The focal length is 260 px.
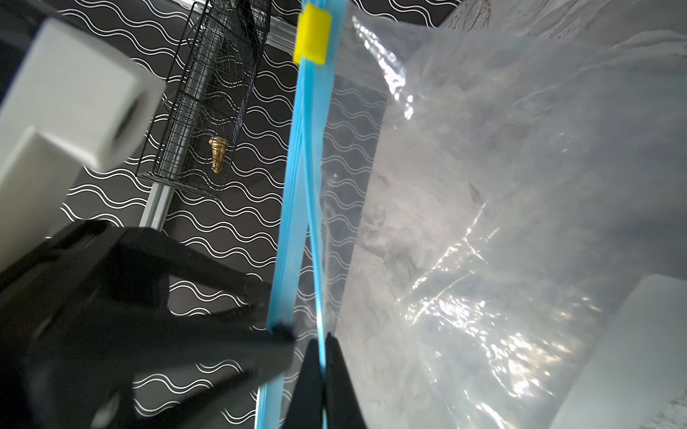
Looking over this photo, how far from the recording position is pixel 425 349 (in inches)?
11.04

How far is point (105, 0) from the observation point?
17.65 inches

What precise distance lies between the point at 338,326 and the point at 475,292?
1.053 feet

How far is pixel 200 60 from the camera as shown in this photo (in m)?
0.48

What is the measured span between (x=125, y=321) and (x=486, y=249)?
0.26 meters

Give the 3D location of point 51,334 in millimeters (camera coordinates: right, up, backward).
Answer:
(-80, -31, -64)

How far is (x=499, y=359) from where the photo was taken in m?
0.21

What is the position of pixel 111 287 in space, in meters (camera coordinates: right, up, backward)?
(-0.102, -0.030, -0.105)

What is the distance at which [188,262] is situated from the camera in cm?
11.9

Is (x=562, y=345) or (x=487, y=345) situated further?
(x=487, y=345)

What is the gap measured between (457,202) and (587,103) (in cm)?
12.4

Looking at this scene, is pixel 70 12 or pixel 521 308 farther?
pixel 70 12

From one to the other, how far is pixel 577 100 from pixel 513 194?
7.5 cm

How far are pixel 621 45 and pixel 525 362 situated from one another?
0.21m

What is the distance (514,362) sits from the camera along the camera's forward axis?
0.20m

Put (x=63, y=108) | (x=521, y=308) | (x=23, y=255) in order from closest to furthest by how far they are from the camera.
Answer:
(x=63, y=108) < (x=23, y=255) < (x=521, y=308)

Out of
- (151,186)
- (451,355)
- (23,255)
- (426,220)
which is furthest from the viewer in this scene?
(151,186)

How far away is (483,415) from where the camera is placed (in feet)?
0.69

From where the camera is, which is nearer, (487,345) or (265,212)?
(487,345)

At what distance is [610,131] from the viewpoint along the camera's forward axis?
18.0 cm

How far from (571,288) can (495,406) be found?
0.10 metres

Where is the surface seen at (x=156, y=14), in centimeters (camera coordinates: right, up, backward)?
(-38.2, 38.2, -47.8)

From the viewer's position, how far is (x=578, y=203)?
0.19 m
